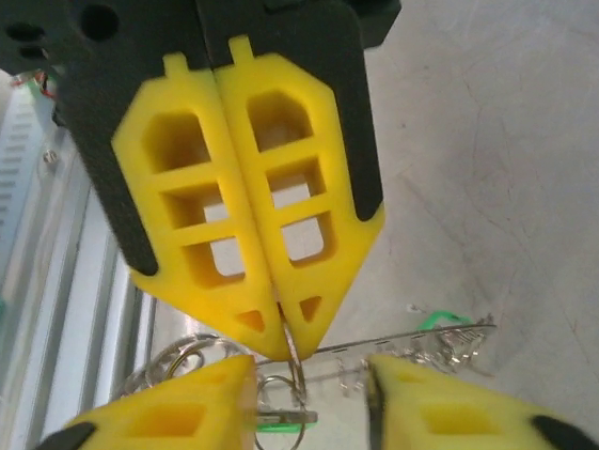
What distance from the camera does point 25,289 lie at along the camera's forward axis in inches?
11.25

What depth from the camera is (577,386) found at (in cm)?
23.1

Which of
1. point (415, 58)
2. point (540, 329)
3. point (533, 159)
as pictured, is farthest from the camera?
point (415, 58)

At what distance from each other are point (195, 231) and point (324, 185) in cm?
2.5

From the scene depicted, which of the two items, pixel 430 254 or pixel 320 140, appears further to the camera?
pixel 430 254

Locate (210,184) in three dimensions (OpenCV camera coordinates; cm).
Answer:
(-1.6, -0.7, 7.6)

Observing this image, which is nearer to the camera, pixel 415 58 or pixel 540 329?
pixel 540 329

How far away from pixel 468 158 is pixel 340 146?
24.8 centimetres

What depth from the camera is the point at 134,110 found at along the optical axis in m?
0.070

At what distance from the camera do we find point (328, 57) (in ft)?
0.234

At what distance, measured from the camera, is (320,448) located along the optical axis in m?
0.231

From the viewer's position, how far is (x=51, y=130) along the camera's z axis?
1.113 feet

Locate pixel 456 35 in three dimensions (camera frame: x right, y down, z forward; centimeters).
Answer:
(13.0, -15.6, 34.1)

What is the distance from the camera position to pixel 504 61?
32.6 cm

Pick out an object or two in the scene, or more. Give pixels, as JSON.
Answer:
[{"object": "keyring", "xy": [297, 374]}]

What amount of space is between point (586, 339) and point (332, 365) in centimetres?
14.8

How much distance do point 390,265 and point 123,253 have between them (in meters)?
0.213

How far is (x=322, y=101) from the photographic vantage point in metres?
0.073
